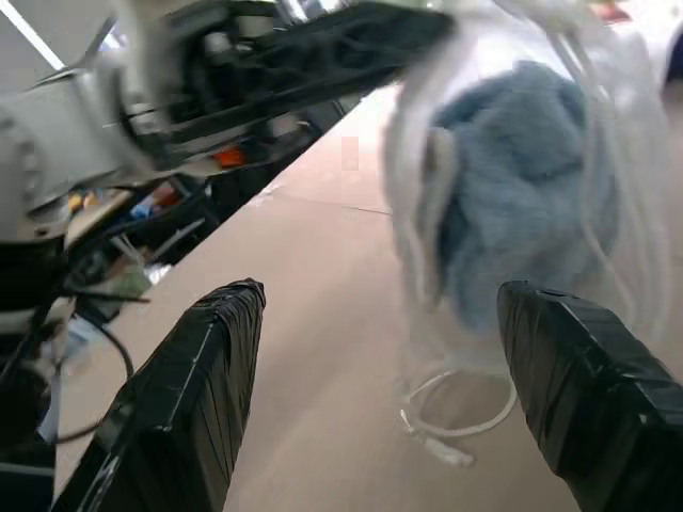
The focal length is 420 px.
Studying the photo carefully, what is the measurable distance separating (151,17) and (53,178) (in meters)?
0.095

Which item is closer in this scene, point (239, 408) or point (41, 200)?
point (239, 408)

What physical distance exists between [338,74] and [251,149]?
0.050 meters

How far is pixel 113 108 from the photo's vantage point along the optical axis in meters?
0.183

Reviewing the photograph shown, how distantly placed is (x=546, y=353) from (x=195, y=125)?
14.2cm

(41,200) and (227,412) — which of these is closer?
(227,412)

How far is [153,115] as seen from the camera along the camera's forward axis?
0.167 metres

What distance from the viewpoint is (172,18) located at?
5.68 inches

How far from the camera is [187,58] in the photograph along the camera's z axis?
0.150m

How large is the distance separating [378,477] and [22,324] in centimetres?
20.2

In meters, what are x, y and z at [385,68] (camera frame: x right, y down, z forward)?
(0.017, -0.067, 0.149)

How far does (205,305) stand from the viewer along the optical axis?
0.079 m

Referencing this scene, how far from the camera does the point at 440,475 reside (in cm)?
20.7

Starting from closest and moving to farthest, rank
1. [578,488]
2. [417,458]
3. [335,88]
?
[578,488]
[335,88]
[417,458]

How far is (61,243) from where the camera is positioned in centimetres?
22.2

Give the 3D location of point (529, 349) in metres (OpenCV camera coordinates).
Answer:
(0.037, 0.017, 0.082)

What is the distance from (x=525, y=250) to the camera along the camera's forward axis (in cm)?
14.6

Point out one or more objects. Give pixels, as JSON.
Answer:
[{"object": "towel", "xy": [523, 204]}]
